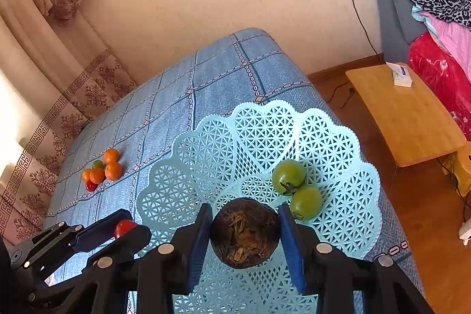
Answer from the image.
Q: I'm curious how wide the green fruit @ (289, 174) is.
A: 29 millimetres
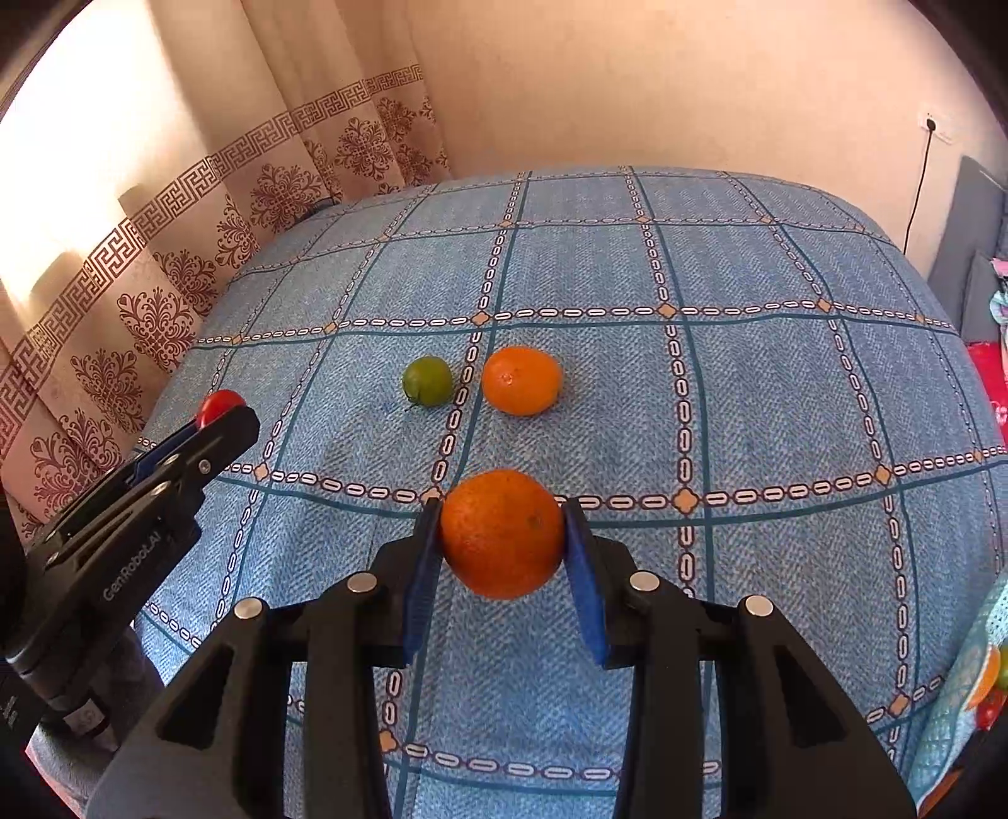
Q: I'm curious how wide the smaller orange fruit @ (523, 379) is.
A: 41 millimetres
